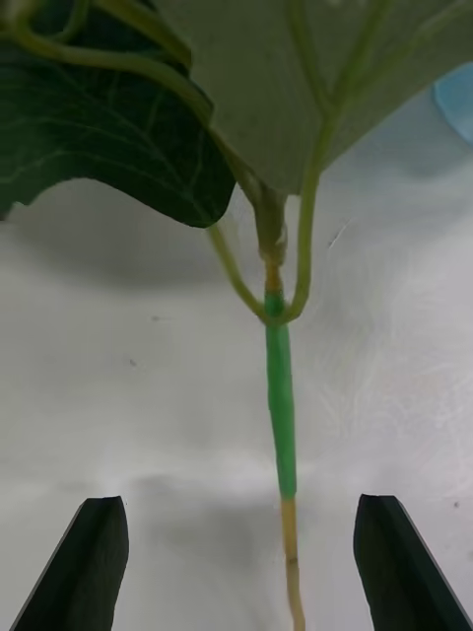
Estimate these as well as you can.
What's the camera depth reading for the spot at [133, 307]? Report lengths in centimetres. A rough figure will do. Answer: 10
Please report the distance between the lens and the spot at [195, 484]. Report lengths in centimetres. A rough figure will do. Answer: 12
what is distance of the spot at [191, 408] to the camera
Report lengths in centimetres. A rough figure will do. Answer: 11
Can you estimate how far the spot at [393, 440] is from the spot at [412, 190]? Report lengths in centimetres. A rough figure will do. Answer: 7
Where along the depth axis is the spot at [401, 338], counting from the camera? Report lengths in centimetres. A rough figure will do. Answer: 11
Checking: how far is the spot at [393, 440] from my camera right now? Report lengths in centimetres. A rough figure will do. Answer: 12
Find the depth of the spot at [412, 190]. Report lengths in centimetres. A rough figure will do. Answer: 10
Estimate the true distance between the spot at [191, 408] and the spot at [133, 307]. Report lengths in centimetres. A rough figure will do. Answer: 3
